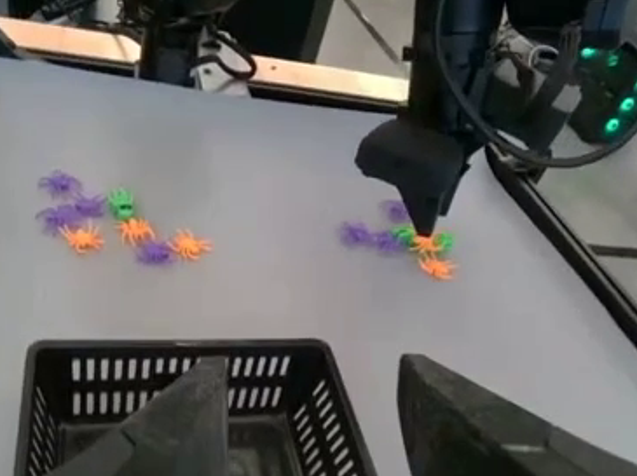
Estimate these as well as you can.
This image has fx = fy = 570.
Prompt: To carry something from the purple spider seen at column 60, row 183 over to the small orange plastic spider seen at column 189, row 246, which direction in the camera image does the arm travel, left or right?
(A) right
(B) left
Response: (A)

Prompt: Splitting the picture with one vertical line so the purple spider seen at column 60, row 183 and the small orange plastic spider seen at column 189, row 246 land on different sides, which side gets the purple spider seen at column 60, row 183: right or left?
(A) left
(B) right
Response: (A)

